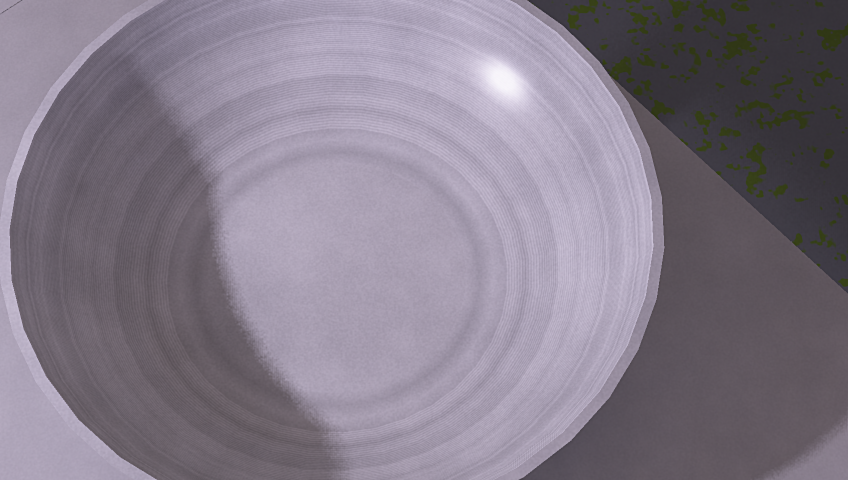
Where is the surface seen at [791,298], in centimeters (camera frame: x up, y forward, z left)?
(-1.7, 49.2, -10.9)

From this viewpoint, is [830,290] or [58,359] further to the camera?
[830,290]

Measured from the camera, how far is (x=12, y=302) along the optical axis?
1.456 feet

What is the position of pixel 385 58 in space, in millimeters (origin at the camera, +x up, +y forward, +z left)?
(56, 511, 12)

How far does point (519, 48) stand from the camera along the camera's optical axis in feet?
1.63

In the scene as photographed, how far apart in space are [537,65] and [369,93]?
54mm

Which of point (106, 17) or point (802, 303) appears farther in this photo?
point (106, 17)

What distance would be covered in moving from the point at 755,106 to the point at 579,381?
72.2 centimetres

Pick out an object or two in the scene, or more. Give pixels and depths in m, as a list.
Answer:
- bowl (331,240): 0.496 m

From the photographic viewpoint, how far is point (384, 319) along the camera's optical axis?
1.586 ft

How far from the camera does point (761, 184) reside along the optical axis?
110.6cm

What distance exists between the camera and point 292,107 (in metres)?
0.51

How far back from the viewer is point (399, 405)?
18.53 inches

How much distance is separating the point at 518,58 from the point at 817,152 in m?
0.67

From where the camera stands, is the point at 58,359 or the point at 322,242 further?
the point at 322,242

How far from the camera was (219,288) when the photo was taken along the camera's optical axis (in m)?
0.49

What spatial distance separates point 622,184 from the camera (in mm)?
473

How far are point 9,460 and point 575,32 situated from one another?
0.76 meters
